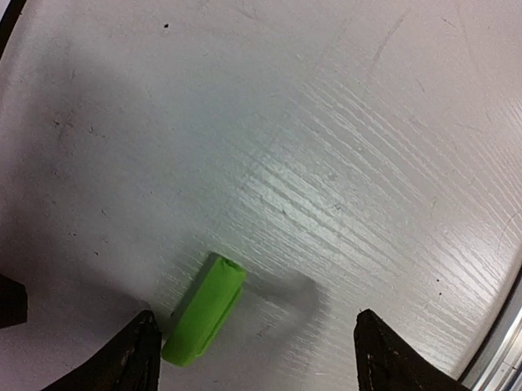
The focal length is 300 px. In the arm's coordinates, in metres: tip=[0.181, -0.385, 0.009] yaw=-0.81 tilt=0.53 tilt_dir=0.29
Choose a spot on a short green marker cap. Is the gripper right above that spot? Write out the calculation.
Short green marker cap: pixel (203, 308)
Going straight down, the gripper lands at: (254, 314)
Gap right in the image ≈ -0.019 m
Gap up in the image ≈ 0.006 m
Image right, in the arm's axes = (cos(yaw), sin(yaw)) = (cos(-0.81), sin(-0.81)) = (0.689, -0.724)
Image up, in the arm's axes = (-sin(yaw), cos(yaw)) = (0.724, 0.689)
Move = gap right · image right + gap up · image up = -0.019 · (0.689, -0.724) + 0.006 · (0.724, 0.689) = (-0.009, 0.018) m
New position = tip + move = (0.181, -0.385) + (-0.009, 0.018) = (0.172, -0.367) m
Length of the move = √((-0.009)² + 0.018²) = 0.02012 m
Lined up (within 0.02 m)? 0.02012 ≥ 0.02, so no
